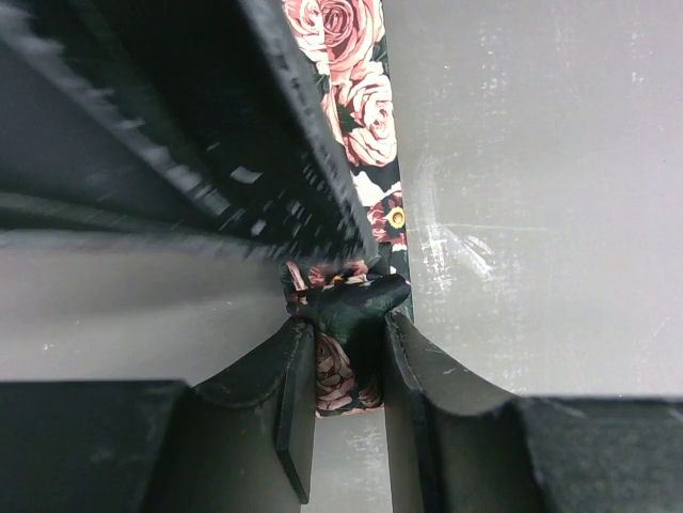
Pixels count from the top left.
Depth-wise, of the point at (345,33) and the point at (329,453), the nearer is the point at (345,33).
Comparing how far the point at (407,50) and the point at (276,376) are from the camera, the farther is the point at (407,50).
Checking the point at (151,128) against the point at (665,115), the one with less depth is the point at (151,128).
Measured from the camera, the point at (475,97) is 0.15 m away.
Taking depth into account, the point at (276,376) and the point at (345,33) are 0.11 m apart.
